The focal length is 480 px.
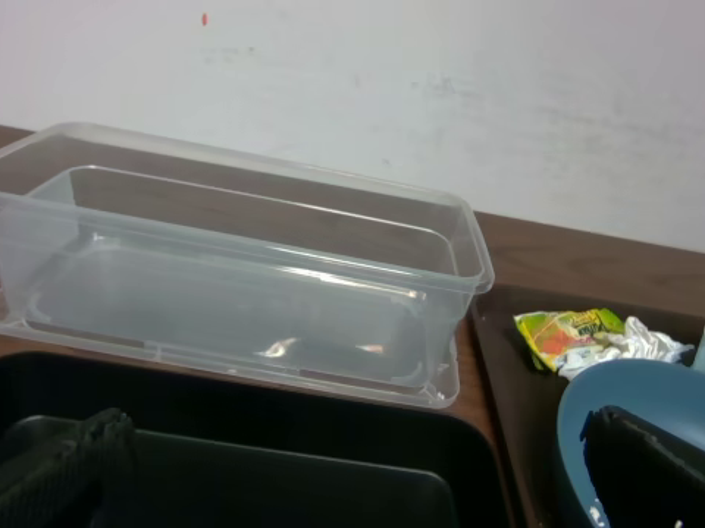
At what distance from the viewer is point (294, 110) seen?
572mm

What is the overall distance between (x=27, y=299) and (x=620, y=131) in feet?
2.04

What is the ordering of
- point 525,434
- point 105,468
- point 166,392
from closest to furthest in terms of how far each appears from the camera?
point 105,468 < point 166,392 < point 525,434

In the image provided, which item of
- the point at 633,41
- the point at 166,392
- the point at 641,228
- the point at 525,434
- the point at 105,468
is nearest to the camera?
the point at 105,468

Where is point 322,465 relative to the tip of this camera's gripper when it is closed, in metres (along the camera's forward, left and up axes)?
(0.172, 0.017, -0.079)

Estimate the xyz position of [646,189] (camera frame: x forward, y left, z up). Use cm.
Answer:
(60.2, -37.8, 9.5)

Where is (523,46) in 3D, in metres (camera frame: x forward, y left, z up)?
(0.524, -0.190, 0.242)

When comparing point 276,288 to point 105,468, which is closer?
point 105,468

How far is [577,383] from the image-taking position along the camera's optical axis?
0.941 feet

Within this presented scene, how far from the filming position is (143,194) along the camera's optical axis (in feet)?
1.30

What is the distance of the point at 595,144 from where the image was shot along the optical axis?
575mm

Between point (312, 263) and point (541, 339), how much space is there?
0.21m

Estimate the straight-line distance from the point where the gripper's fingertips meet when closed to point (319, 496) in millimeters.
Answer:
181

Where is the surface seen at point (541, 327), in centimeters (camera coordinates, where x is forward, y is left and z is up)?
(38.6, -15.4, -5.2)

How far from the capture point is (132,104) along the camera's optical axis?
1.895 ft

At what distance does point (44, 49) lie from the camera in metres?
0.55

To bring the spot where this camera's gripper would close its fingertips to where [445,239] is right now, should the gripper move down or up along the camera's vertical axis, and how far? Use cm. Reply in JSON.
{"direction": "up", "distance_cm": 5.3}

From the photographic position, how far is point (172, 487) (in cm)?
24.2

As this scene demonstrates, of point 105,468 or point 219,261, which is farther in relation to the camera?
point 219,261

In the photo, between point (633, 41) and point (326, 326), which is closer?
point (326, 326)

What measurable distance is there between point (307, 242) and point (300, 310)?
11.6cm

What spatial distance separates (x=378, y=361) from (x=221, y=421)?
10.7 centimetres

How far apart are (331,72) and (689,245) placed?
531 millimetres

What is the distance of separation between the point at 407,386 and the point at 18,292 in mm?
265

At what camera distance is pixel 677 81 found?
1.754 ft

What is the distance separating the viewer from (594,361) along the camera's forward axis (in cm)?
36.2

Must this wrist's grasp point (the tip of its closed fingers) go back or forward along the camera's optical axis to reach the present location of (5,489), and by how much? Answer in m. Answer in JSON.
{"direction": "back", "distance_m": 0.033}
